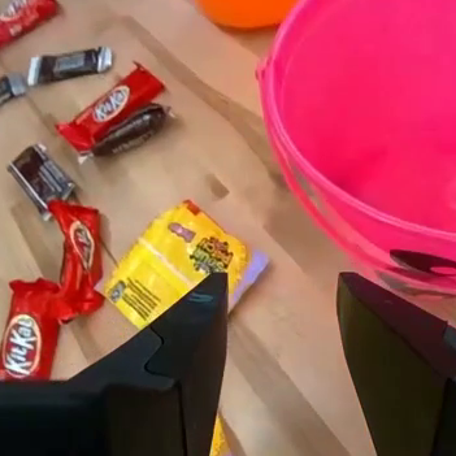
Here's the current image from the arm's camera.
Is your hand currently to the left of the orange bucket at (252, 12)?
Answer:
No
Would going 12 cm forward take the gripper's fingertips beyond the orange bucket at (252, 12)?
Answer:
No
